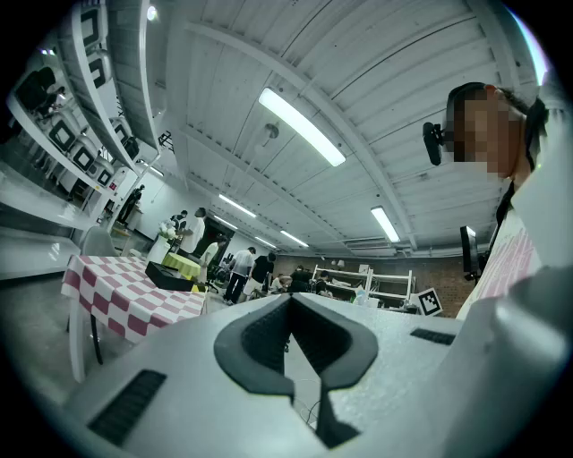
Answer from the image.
depth margin the spot at pixel (285, 188) over the box at (169, 276): 2.46 meters
distance from camera to the spot at pixel (372, 275): 3.10 meters
closer: the spot at pixel (329, 207) or the spot at pixel (212, 187): the spot at pixel (329, 207)
the spot at pixel (212, 187) → the box at (169, 276) length: 4.36 meters
